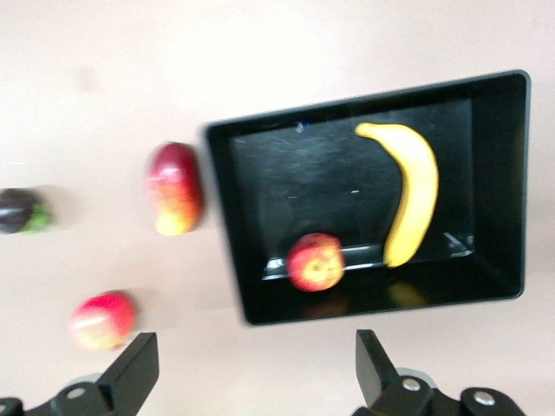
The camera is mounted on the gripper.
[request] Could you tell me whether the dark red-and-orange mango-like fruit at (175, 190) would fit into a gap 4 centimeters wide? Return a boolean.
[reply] False
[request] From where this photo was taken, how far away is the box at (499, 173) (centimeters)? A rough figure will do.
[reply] 38
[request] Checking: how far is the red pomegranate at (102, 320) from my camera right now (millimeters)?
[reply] 464
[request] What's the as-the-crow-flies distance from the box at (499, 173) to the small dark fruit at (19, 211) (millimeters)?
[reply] 602
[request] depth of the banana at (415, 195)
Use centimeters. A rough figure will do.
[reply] 41
